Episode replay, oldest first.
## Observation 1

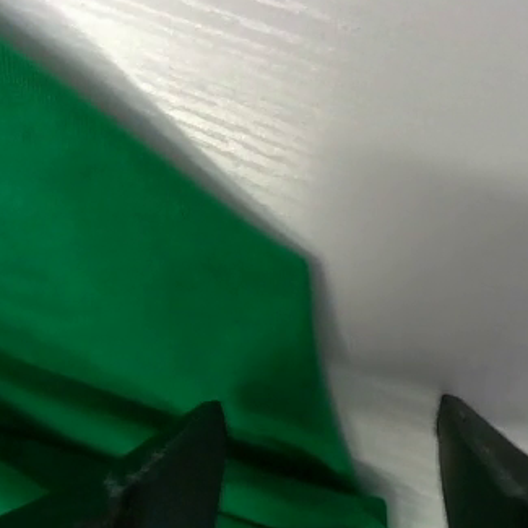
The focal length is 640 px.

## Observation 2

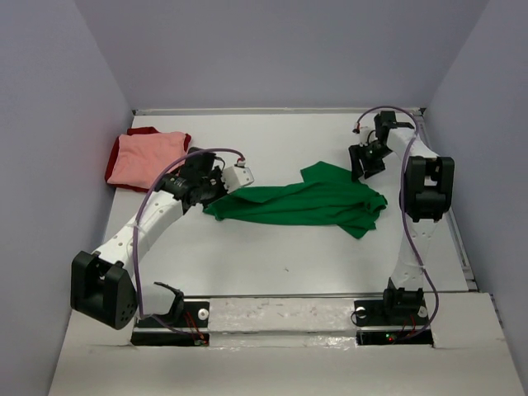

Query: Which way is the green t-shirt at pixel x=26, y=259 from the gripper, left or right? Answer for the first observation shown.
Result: left
